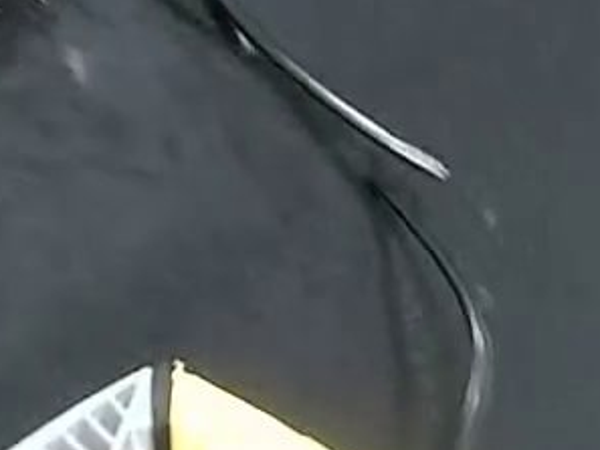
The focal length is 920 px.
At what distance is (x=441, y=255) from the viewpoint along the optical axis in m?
0.273

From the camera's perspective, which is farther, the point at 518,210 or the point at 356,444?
the point at 518,210

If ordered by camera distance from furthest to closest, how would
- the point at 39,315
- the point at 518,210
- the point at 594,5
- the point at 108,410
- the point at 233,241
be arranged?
the point at 594,5, the point at 518,210, the point at 233,241, the point at 39,315, the point at 108,410

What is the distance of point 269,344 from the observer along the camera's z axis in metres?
0.233

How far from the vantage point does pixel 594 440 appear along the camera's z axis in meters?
0.296

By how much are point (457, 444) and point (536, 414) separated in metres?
0.035

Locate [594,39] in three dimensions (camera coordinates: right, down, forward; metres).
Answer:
(0.112, -0.071, 0.364)

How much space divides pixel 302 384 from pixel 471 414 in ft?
0.189

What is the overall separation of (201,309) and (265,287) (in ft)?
0.069

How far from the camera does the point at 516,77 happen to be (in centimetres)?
32.7

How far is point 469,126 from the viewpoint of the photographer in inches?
12.00

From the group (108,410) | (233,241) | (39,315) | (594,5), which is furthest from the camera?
(594,5)

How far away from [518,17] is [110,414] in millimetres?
262

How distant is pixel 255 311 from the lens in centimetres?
23.4

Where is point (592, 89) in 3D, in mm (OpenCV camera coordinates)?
(108, -50, 353)

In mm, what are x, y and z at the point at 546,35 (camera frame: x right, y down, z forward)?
(89, -69, 346)

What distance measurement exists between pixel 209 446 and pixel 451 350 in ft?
0.553

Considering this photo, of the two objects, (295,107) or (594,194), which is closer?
(295,107)

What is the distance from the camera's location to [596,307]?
1.038 feet

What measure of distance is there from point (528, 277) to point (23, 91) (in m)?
0.171

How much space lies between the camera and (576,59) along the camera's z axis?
1.159ft

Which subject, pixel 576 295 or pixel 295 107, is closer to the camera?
pixel 295 107

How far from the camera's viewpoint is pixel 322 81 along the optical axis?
27.1cm
